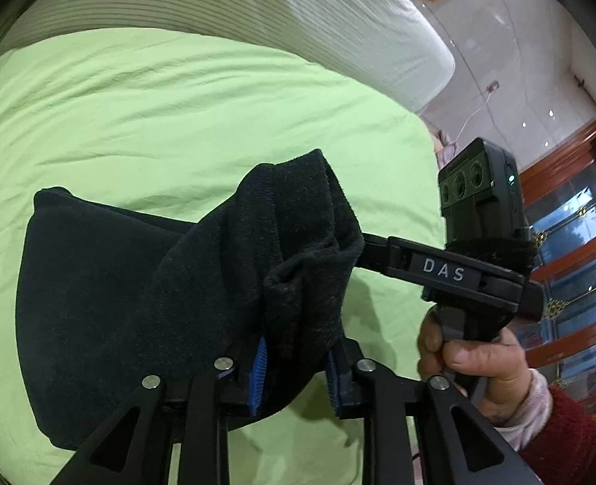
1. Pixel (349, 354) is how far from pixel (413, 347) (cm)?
~29.6 cm
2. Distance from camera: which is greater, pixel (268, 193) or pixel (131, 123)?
pixel (131, 123)
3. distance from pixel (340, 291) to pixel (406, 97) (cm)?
~85.5 cm
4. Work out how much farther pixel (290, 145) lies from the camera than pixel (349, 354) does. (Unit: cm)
~24.6 cm
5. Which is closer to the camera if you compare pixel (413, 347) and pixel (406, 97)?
pixel (413, 347)
